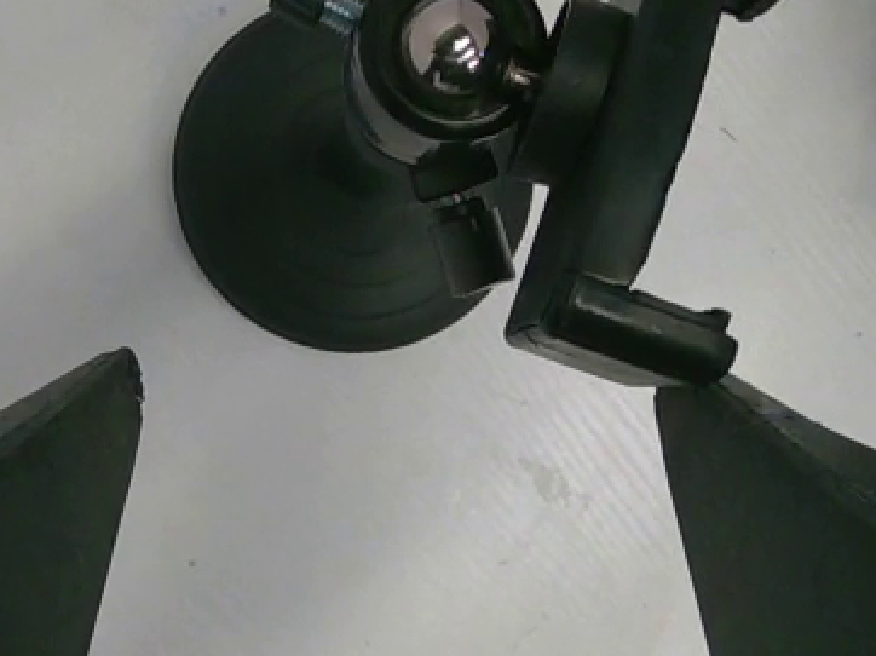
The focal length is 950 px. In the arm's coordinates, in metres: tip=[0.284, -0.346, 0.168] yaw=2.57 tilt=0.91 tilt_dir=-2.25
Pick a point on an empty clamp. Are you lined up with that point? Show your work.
Empty clamp: at (657, 105)
Spot straight below the gripper: (336, 329)
Gap right in the picture ≈ 0.029 m
Gap up in the picture ≈ 0.036 m
Picture right, in the arm's axes = (cos(yaw), sin(yaw)) = (cos(2.57), sin(2.57)) = (-0.841, 0.541)
Picture up, in the arm's axes = (-sin(yaw), cos(yaw)) = (-0.541, -0.841)
Move = gap right × picture right + gap up × picture up = 0.029 × (-0.841, 0.541) + 0.036 × (-0.541, -0.841) = (-0.044, -0.015) m
New position = tip + move = (0.284, -0.346) + (-0.044, -0.015) = (0.240, -0.361) m
Length of the move = √((-0.044)² + (-0.015)²) = 0.046 m
Lined up (within 0.02 m)? 0.046 ≥ 0.02, so no
